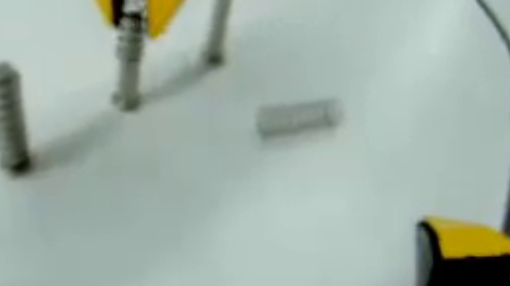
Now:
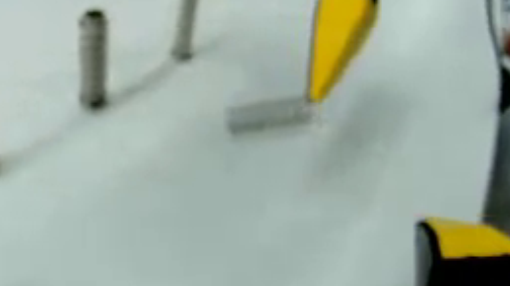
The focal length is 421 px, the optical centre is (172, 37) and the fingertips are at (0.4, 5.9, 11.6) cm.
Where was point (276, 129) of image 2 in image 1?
[304, 134]
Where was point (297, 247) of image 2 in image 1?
[323, 250]
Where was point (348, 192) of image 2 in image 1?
[372, 198]
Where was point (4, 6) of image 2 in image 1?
[34, 6]
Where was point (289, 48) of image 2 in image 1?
[317, 54]
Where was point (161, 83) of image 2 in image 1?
[192, 86]
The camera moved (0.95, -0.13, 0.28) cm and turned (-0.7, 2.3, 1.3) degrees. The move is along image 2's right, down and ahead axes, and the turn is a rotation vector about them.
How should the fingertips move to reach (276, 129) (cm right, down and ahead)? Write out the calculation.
Same point in image 1: (304, 134)
Lens distortion: too large to triangulate
Depth ≈ 23.3 cm
Right of the camera ≈ 5.9 cm
Down from the camera ≈ 5.3 cm
Offset = (right, down, depth) - fingertips = (5.9, 5.3, 23.3) - (0.4, 5.9, 11.6) = (5.5, -0.6, 11.7) cm
Between the fingers? no
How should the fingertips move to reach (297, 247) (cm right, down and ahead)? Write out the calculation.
Same point in image 1: (323, 250)
Lens distortion: too large to triangulate
Depth ≈ 16.4 cm
Right of the camera ≈ 5.5 cm
Down from the camera ≈ 9.3 cm
Offset = (right, down, depth) - fingertips = (5.5, 9.3, 16.4) - (0.4, 5.9, 11.6) = (5.1, 3.4, 4.8) cm
Between the fingers? no
